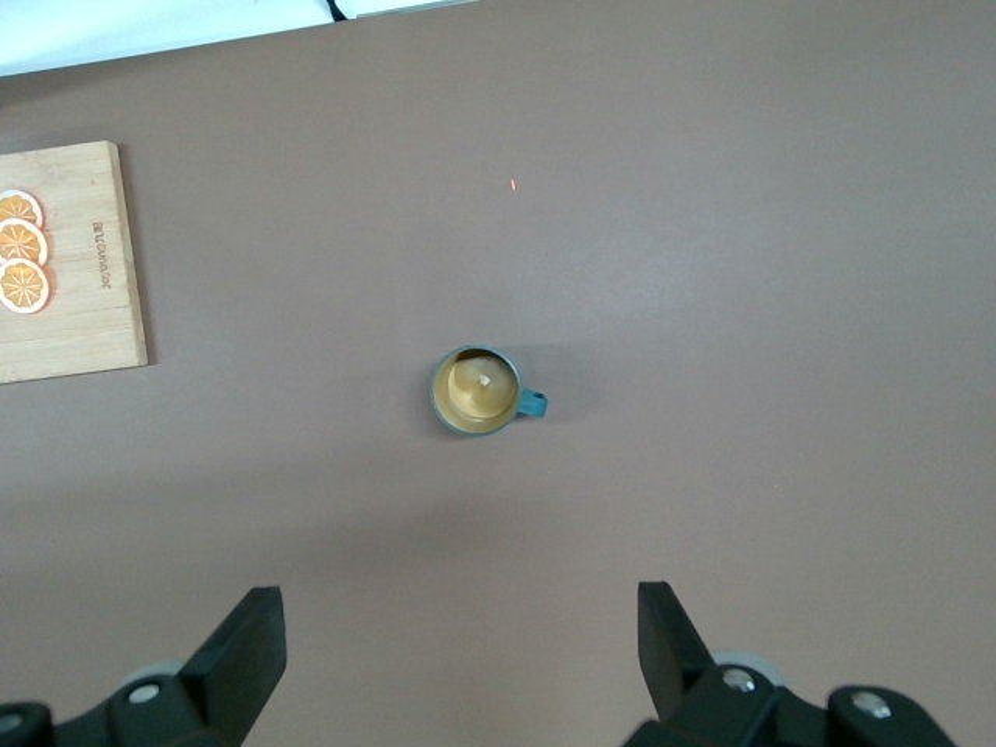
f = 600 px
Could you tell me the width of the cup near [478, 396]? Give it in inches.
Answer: Roughly 3.6 inches.
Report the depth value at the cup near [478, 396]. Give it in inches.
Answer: Roughly 24.7 inches.
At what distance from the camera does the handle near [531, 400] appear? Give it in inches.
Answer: Roughly 23.2 inches.
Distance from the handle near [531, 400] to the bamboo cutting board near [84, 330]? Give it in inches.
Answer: Roughly 18.9 inches.
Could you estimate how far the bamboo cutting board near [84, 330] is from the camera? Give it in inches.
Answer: Roughly 24.9 inches.
